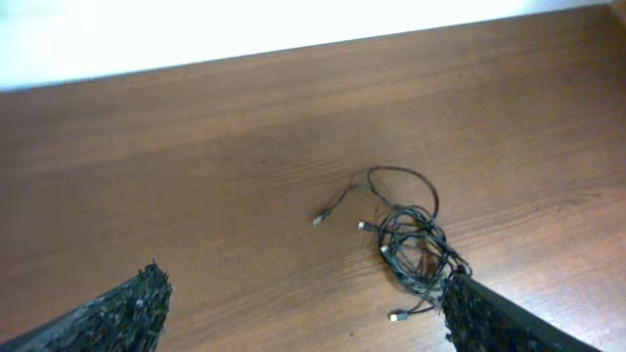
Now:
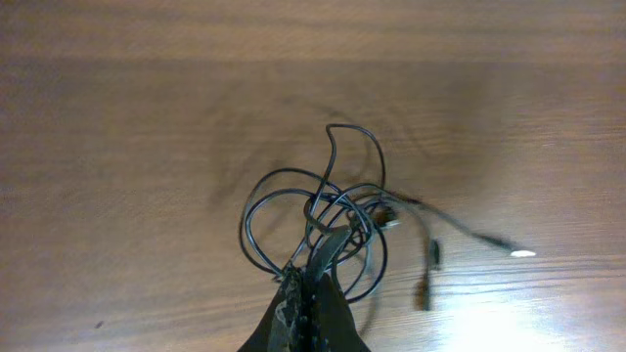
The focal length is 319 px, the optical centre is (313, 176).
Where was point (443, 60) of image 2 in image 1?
[332, 112]
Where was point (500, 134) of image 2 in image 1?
[388, 148]
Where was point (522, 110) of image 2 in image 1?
[398, 129]
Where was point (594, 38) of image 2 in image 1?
[430, 77]
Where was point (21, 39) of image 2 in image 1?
[45, 163]
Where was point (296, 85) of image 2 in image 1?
[235, 150]
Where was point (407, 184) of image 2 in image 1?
[330, 196]
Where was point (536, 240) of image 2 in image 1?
[442, 213]
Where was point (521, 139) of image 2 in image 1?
[404, 147]
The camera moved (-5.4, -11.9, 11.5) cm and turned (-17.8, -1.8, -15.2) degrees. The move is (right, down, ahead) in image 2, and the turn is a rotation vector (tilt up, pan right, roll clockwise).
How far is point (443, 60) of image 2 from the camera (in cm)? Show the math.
Match in image 1: (332, 112)
Lens distortion: small
Corrected for the turn = (332, 112) rotated by (17.8, 1.8, 15.2) degrees = (377, 9)
Shift in x = 377 - 443 = -66 px
Pixels from centre = 377 - 313 = 64 px
Depth = (focal length * move right - pixels from centre * move ahead) / shift = (319 * (-5.4) - 64 * 11.5) / (-66) = (-1722.6 - 736) / (-66) = -2458.6 / (-66) = 37.3 cm
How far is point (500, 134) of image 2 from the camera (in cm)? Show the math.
Match in image 1: (388, 148)
Lens distortion: small
Corrected for the turn = (388, 148) rotated by (17.8, 1.8, 15.2) degrees = (423, 67)
Shift in x = 423 - 500 = -77 px
Pixels from centre = 423 - 313 = 110 px
Depth = (focal length * move right - pixels from centre * move ahead) / shift = (319 * (-5.4) - 110 * 11.5) / (-77) = (-1722.6 - 1265) / (-77) = -2987.6 / (-77) = 38.8 cm
